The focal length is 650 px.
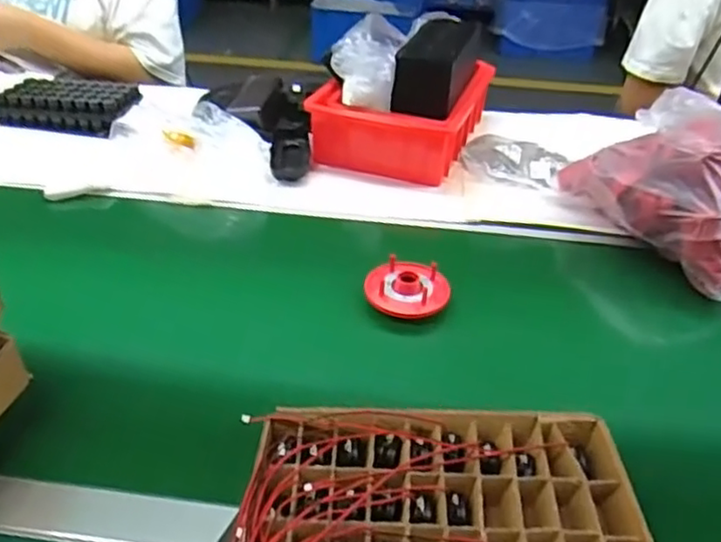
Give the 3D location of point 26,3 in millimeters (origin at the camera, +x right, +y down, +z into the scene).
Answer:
(-633, -507, 1240)

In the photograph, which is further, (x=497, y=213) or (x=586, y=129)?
(x=586, y=129)

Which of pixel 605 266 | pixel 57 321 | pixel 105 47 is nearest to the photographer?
pixel 57 321

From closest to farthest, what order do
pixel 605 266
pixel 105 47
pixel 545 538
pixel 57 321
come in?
pixel 545 538 → pixel 57 321 → pixel 605 266 → pixel 105 47

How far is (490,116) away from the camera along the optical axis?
3.517ft

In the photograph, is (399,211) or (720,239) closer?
(720,239)

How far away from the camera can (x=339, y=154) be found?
882 millimetres

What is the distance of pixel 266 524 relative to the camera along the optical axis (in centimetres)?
40.6

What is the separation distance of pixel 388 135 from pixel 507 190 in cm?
16.8

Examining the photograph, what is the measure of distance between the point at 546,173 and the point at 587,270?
0.151 metres

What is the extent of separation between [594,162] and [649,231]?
102mm

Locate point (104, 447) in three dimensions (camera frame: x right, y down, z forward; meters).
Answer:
(-0.245, 0.168, 0.626)

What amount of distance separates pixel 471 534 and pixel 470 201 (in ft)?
1.633

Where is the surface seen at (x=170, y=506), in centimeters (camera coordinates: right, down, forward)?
(-15.1, 18.7, 52.1)

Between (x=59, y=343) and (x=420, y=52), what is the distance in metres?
0.563

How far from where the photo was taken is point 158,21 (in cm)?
123.3

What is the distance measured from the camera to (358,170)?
87.8cm

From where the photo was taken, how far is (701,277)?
0.668 m

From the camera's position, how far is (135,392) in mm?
644

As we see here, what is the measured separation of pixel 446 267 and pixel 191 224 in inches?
14.31

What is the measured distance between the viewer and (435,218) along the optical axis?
2.699 ft

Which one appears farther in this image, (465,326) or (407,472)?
(465,326)

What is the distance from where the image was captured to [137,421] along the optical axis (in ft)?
2.115
